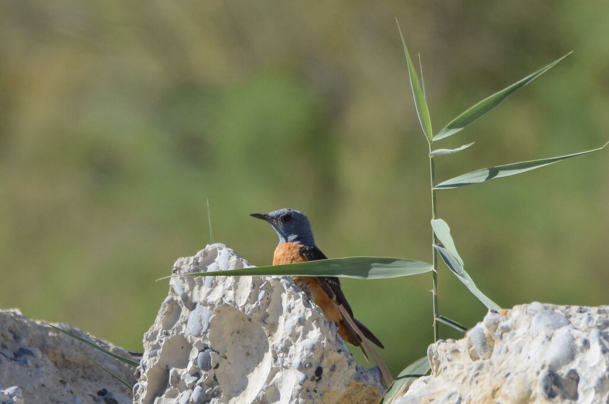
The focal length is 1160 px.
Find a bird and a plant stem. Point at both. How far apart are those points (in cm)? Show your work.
Bird: pixel (311, 284), depth ~ 118.0 cm
Plant stem: pixel (435, 242), depth ~ 94.7 cm
Offset in the image plane ~ 11.2 cm
Depth offset = 118.0 - 94.7 = 23.3 cm
Straight-line distance = sqrt(offset in the image plane**2 + depth offset**2) = sqrt(11.2**2 + 23.3**2) = 25.9 cm
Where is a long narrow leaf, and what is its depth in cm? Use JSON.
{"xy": [334, 270], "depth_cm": 90.3}
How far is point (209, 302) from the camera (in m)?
0.959
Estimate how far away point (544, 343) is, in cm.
77.3
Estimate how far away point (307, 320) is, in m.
0.915
